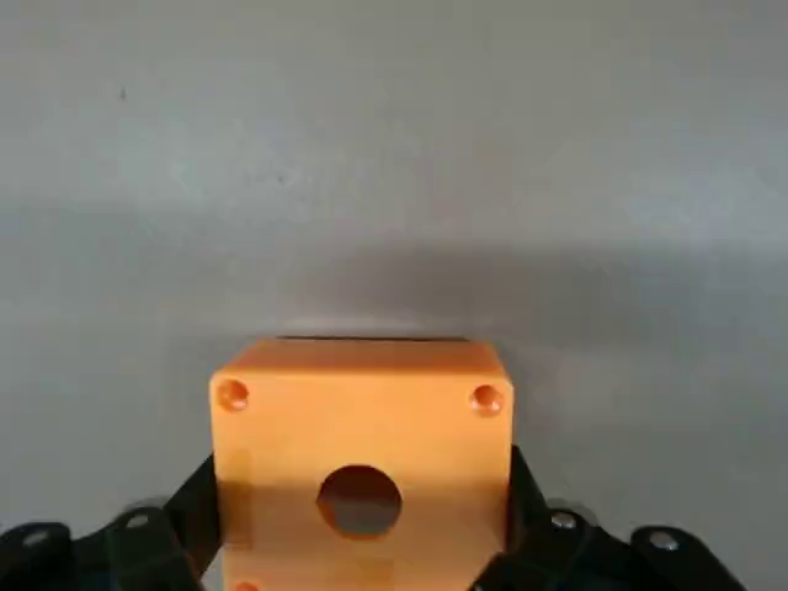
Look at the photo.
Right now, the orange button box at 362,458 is 38 mm from the gripper tips.
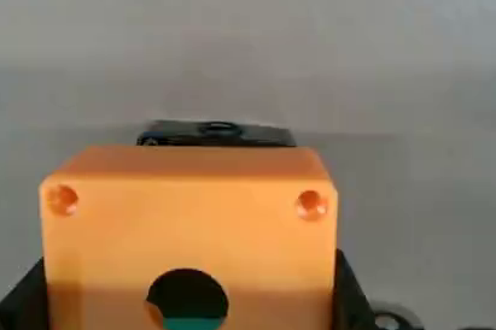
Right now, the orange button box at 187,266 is 38 mm from the gripper tips.
